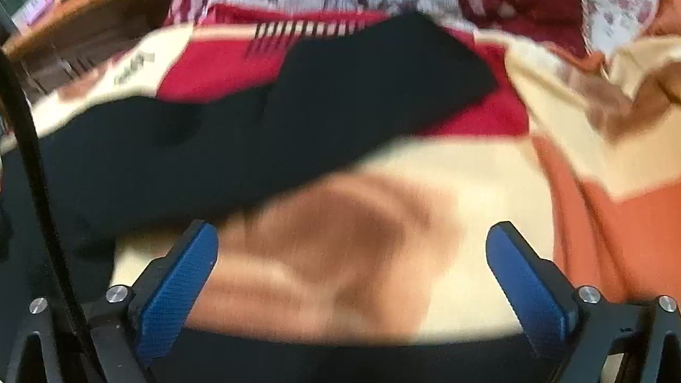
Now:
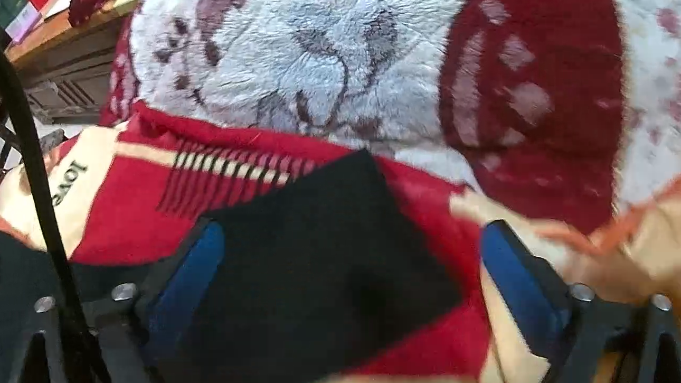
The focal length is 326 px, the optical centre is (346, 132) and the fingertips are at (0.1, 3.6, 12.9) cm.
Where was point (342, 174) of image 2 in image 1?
[399, 19]
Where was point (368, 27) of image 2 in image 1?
out of view
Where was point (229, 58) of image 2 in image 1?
out of view
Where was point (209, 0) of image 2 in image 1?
out of view
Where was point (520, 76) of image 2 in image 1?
out of view
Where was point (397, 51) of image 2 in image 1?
out of view
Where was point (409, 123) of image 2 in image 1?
[438, 0]
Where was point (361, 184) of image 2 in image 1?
[414, 26]
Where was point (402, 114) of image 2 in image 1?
out of view
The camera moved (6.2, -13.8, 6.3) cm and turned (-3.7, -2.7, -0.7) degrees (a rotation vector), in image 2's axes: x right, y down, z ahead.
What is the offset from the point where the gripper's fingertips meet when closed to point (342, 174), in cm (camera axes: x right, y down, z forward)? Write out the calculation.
In image 1: (399, 19)
Lens distortion: small
With the camera's turn undone = (399, 19) rotated by (3.7, 2.7, 0.7) degrees = (418, -6)
Parallax in y = -6 - 174 = -180 px
Pixels from centre = -6 - 132 = -138 px
Depth = (focal length * move down - pixels from centre * move ahead) / parallax = (326 * (-13.8) - (-138) * 6.3) / (-180) = (-4498.8 - (-869.4)) / (-180) = -3629.4 / (-180) = 20.2 cm
Right of the camera = (x - centre x) * depth / focal length = (342 - 346) * 20.2 / 326 = -0.2 cm
Down from the camera = (y - centre y) * depth / focal length = (174 - 132) * 20.2 / 326 = 2.6 cm
From the fingertips = (right, down, depth) - fingertips = (-0.2, 2.6, 20.2) - (0.1, 3.6, 12.9) = (-0.3, -1.0, 7.3) cm
Is that point where the fingertips would close? no
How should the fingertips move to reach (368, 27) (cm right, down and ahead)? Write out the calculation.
In image 1: out of view, so can't triangulate
Depth by eye ≈ 19.6 cm
Right of the camera ≈ 1.4 cm
Down from the camera ≈ -6.5 cm
From the fingertips = (right, down, depth) - fingertips = (1.4, -6.5, 19.6) - (0.1, 3.6, 12.9) = (1.3, -10.1, 6.7) cm
Is that point where the fingertips would close? no
